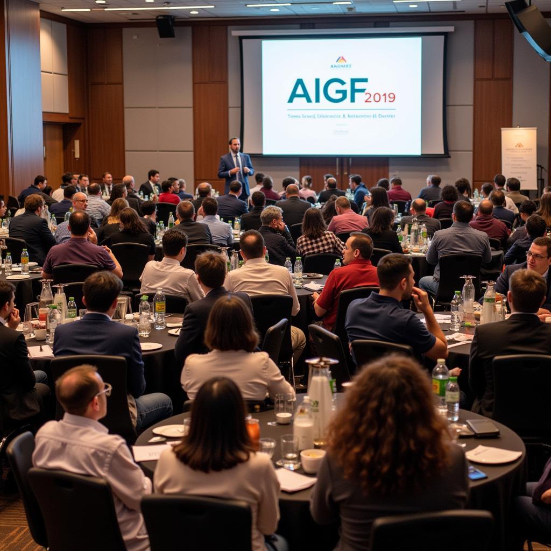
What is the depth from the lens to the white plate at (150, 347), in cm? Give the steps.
Edges: (140, 346), (162, 346)
Real span across the line of sight ≈ 13.6 cm
Span in the image = 162 - 140 = 22 px
Focal length ≈ 790 px
Distance from the camera = focal length · real span / span in the image = 790 · 13.6 / 22 = 488.4 cm
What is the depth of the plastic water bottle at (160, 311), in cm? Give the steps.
Edges: (159, 288), (160, 330)
Real span across the line of sight ≈ 29.3 cm
Span in the image = √((160 - 159)² + (330 - 288)²) = 42 px
Distance from the camera = focal length · real span / span in the image = 790 · 29.3 / 42 = 551.1 cm
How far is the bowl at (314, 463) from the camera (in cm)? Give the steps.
Edges: (313, 448), (313, 475)
Real span across the line of sight ≈ 10.1 cm
Span in the image = 475 - 448 = 27 px
Distance from the camera = focal length · real span / span in the image = 790 · 10.1 / 27 = 295.5 cm
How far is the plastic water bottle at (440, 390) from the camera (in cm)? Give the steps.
Edges: (440, 359), (440, 414)
Real span across the line of sight ≈ 24.9 cm
Span in the image = 414 - 359 = 55 px
Distance from the camera = focal length · real span / span in the image = 790 · 24.9 / 55 = 357.7 cm
